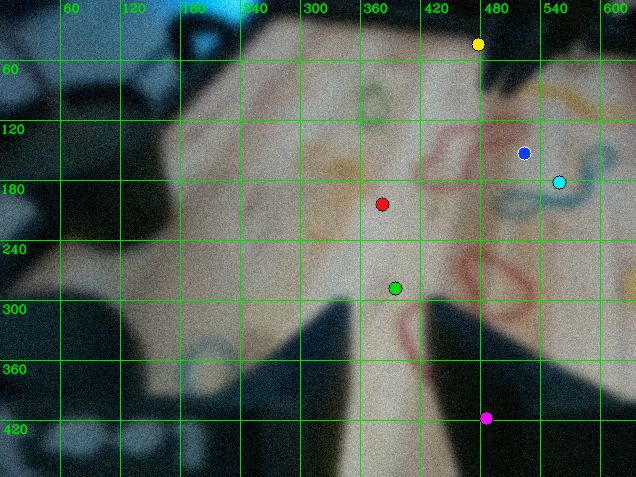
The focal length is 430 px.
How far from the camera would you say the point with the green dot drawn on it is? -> About 317 millimeters
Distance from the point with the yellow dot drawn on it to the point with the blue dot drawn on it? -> About 219 millimeters
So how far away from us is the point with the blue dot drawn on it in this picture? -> About 399 millimeters
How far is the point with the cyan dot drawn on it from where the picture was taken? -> About 369 millimeters
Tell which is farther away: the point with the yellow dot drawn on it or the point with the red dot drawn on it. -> The point with the yellow dot drawn on it
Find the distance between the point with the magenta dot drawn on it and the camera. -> About 68 millimeters
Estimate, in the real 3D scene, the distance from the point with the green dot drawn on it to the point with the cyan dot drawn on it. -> About 190 millimeters
